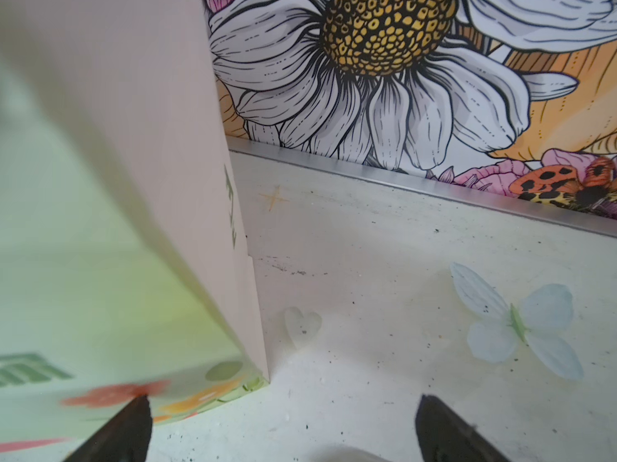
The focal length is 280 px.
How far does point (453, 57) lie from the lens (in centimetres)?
25.9

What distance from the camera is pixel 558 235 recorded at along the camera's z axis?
308mm

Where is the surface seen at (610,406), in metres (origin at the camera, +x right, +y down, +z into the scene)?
(0.232, 0.126, 0.227)

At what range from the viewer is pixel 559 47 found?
0.24m

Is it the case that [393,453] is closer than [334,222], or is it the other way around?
[393,453]

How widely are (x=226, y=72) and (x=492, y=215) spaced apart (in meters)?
0.32

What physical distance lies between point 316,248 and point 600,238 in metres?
0.29

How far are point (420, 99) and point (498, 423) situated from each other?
268 millimetres

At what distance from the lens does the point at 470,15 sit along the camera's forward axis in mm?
236

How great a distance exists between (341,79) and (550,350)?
0.29 meters

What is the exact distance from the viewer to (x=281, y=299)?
0.828 feet

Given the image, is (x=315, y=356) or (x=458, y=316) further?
(x=458, y=316)

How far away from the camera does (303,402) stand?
210mm

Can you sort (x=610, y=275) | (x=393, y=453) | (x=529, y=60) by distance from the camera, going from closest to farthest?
(x=393, y=453) < (x=529, y=60) < (x=610, y=275)

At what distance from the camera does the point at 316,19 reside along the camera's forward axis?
10.21 inches

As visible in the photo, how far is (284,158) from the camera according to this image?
36.0cm

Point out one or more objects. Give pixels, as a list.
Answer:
- bag (65,247)

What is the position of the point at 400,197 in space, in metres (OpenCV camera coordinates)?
(0.099, -0.032, 0.323)
